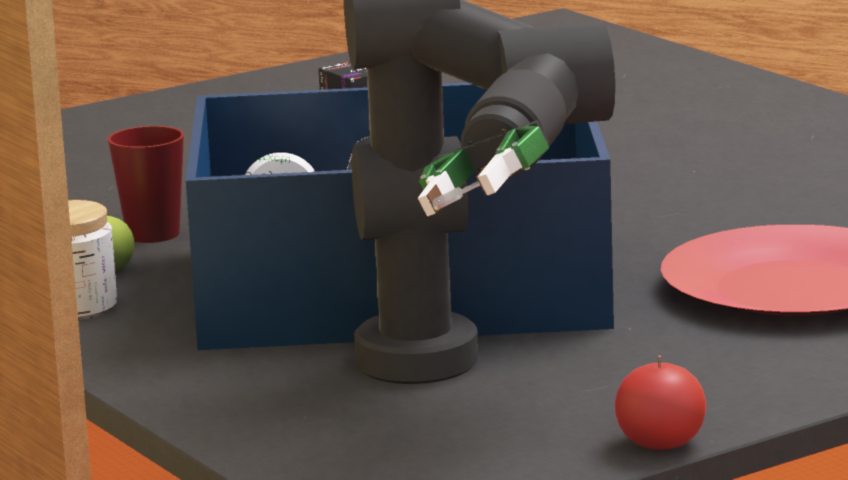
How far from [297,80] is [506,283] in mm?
996

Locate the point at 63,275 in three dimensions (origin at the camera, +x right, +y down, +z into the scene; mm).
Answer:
(-259, 25, 2090)

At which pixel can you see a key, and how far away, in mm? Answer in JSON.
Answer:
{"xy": [452, 196], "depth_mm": 2371}

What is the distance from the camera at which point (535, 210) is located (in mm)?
2758

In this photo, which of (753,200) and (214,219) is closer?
(214,219)

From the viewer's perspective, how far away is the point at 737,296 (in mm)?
2860

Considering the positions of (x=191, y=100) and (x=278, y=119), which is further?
(x=191, y=100)

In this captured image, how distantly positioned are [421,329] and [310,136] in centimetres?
40.9

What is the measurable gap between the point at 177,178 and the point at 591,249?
1.766ft

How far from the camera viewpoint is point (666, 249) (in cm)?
301.8

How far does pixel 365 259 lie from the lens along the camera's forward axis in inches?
108.93

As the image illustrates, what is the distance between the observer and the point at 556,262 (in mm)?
2775

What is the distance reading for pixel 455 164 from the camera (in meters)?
2.440

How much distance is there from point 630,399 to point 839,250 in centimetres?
55.2

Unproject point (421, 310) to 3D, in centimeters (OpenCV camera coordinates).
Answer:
(-0.2, 6.5, 268.0)

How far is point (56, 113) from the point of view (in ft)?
6.741

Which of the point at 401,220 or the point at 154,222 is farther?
the point at 154,222

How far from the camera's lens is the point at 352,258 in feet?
9.075
